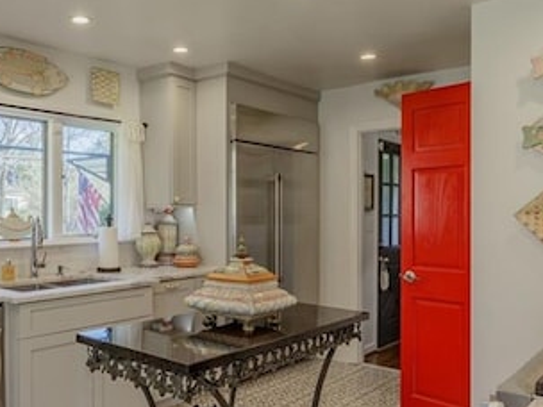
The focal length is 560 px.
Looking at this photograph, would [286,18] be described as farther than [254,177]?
No

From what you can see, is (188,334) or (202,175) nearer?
(188,334)

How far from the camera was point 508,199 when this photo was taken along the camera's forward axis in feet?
10.9

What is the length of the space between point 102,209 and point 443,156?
7.99 ft

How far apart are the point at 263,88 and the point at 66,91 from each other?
1.68m

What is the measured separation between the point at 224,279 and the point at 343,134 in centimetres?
336

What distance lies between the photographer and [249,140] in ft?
15.1

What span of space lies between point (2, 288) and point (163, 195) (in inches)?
61.2

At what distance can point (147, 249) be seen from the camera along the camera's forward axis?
13.9 feet

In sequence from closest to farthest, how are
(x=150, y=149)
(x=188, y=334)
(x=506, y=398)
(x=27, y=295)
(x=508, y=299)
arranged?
(x=506, y=398), (x=188, y=334), (x=27, y=295), (x=508, y=299), (x=150, y=149)

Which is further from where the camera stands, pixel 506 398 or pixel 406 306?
pixel 406 306

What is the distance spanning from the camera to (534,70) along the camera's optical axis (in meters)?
3.23

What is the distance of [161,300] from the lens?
12.3ft

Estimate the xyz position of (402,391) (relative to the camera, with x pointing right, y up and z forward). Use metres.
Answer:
(0.83, -1.23, 3.80)

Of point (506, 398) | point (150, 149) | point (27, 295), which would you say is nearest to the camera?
point (506, 398)

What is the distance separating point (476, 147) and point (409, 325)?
1190 millimetres

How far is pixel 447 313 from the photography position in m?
3.64

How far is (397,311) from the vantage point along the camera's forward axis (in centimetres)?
617

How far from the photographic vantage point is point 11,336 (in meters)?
2.73

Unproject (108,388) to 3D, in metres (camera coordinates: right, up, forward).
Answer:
(-0.98, -1.11, 3.21)

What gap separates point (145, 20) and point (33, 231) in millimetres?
1536

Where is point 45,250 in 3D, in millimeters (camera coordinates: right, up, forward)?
(-1580, -330, 3692)

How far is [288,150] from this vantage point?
5050 millimetres
